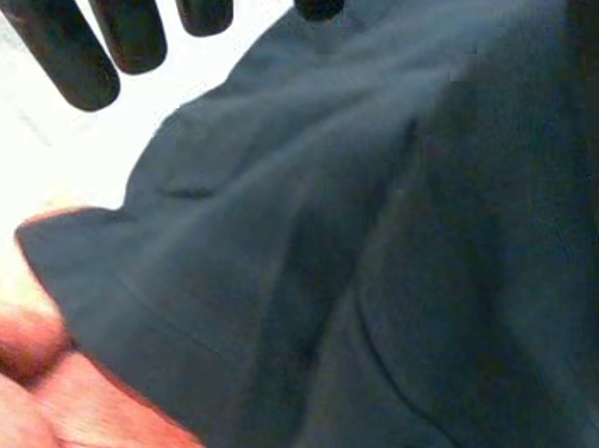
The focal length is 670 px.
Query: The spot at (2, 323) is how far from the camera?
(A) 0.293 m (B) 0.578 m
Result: (A)
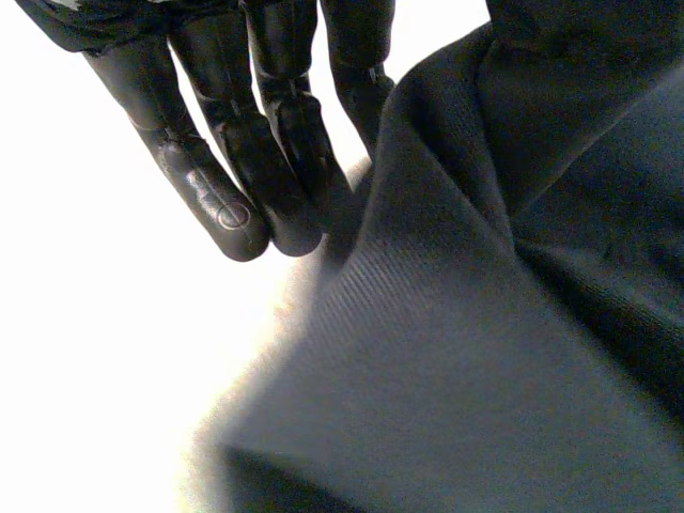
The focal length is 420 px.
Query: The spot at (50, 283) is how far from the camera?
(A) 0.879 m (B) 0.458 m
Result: (B)
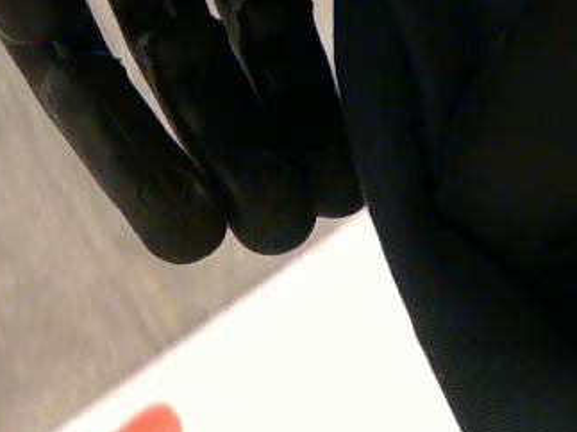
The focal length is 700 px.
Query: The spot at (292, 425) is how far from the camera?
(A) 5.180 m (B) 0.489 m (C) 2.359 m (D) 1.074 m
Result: (B)
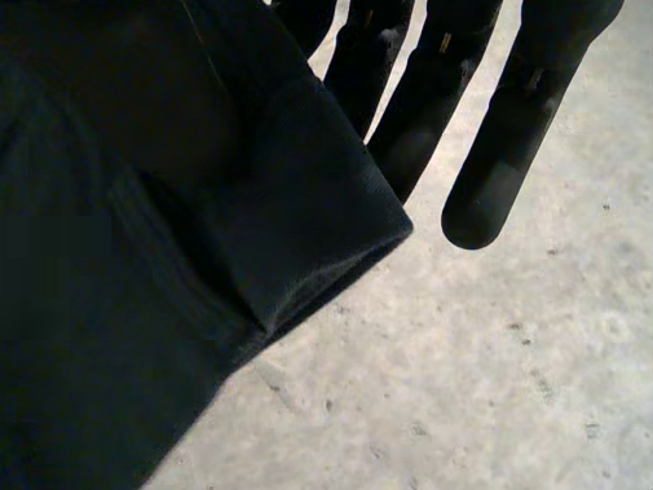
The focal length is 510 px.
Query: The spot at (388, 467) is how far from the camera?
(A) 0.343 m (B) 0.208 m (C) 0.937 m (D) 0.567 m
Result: (D)
